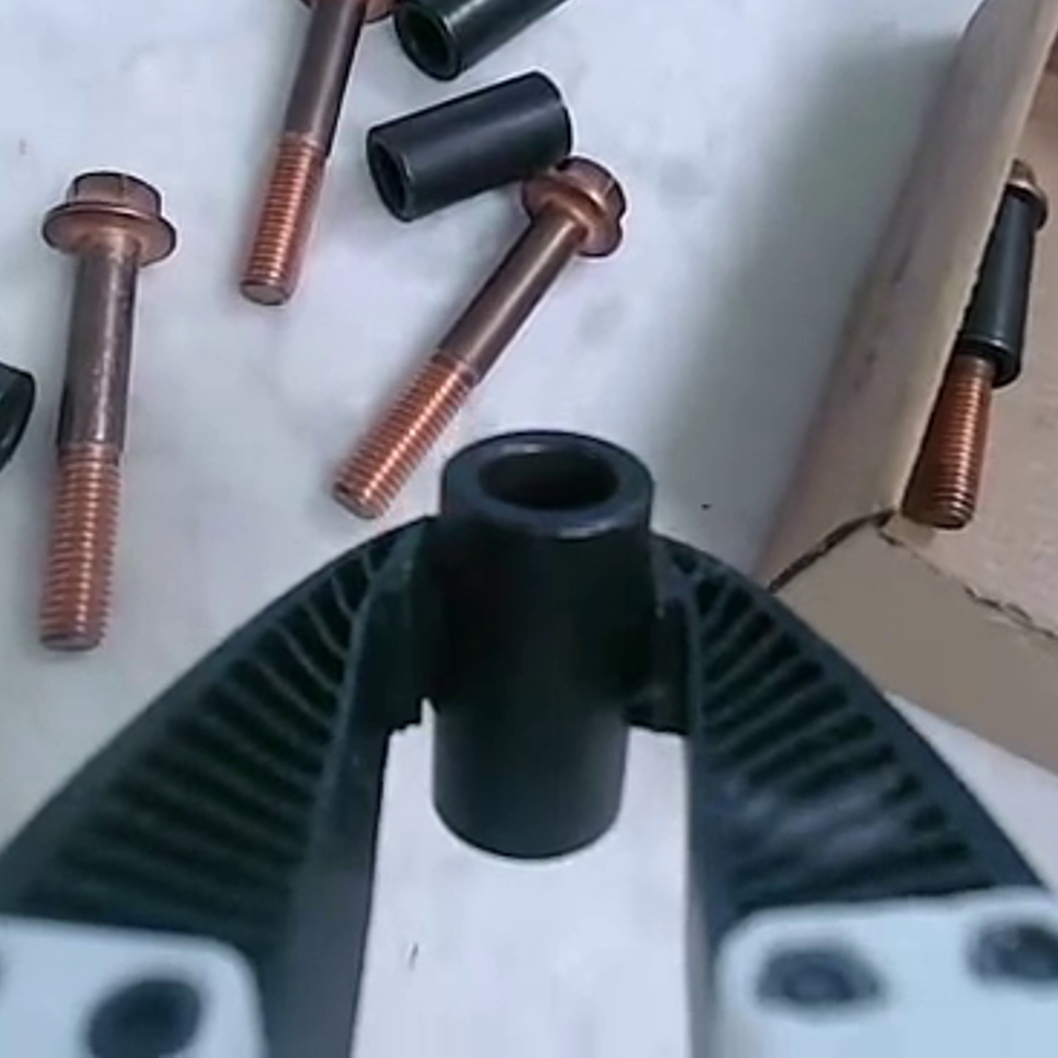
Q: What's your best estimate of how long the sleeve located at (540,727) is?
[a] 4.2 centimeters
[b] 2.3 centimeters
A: a
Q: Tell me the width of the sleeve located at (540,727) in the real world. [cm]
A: 2.1 centimeters
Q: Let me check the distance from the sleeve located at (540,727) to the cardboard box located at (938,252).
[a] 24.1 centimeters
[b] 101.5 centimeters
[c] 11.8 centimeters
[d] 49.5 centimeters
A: c
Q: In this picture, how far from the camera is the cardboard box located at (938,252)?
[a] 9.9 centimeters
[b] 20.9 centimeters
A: b
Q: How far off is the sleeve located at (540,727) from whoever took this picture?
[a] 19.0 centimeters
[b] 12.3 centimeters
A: b
